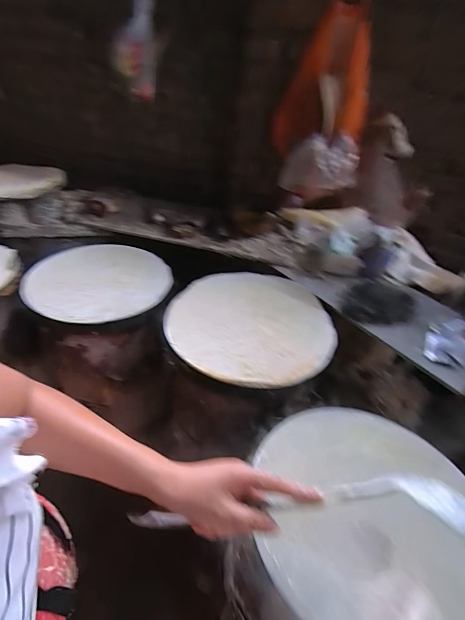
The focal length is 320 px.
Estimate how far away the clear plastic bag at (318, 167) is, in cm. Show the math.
Edges: (282, 167), (357, 167)
Actual size ≈ 20.4 cm
Apparent size = 357 - 282 = 75 px
Distance = focal length * actual size / apparent size = 320 * 20.4 / 75 = 87.0 cm
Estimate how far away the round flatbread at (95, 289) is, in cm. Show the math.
Edges: (18, 292), (172, 276)
Actual size ≈ 40.8 cm
Apparent size = sqrt((172 - 18)^2 + (292 - 276)^2) = 155 px
Distance = focal length * actual size / apparent size = 320 * 40.8 / 155 = 84.2 cm
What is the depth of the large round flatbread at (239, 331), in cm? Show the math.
Edges: (162, 319), (338, 341)
Actual size ≈ 39.9 cm
Apparent size = sqrt((338 - 162)^2 + (341 - 319)^2) = 177 px
Distance = focal length * actual size / apparent size = 320 * 39.9 / 177 = 72.1 cm
